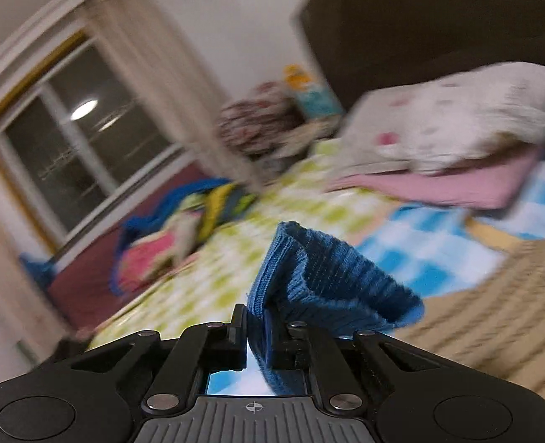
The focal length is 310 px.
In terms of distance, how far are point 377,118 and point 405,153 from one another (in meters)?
0.15

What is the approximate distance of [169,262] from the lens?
64.08 inches

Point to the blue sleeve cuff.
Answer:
[322, 293]

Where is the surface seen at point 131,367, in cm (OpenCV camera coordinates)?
(-3.4, 3.5, 6.4)

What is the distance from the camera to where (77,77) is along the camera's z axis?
6.509 feet

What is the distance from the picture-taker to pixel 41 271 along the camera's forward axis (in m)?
1.96

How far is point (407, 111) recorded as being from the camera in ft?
1.97

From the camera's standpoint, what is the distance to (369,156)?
682mm

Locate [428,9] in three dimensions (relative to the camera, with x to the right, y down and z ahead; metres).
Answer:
(0.427, -0.573, 0.622)

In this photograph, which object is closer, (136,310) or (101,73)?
(136,310)

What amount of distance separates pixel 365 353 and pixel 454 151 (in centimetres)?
46.4

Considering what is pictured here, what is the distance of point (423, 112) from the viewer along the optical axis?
544mm

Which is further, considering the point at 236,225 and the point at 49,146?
the point at 49,146

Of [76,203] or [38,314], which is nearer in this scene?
[38,314]

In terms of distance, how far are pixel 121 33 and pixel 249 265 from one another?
2.11 m

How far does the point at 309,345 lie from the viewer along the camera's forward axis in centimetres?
8.5

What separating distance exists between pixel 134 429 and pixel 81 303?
8.094ft

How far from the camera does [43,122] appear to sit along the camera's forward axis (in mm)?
1994
